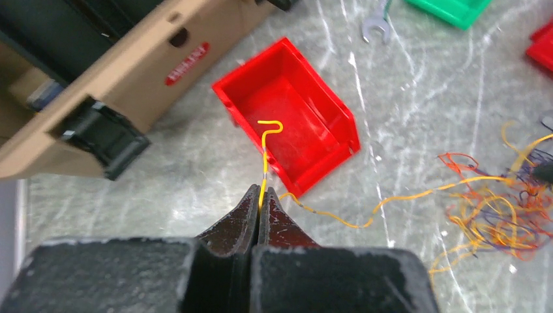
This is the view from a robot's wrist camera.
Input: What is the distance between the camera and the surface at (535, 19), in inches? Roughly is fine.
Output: 19
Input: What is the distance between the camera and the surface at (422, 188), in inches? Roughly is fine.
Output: 16
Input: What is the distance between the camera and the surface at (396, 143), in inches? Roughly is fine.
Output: 17
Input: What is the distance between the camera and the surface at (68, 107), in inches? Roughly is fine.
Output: 10
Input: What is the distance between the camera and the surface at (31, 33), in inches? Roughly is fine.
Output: 13
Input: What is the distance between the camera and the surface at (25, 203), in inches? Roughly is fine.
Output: 16
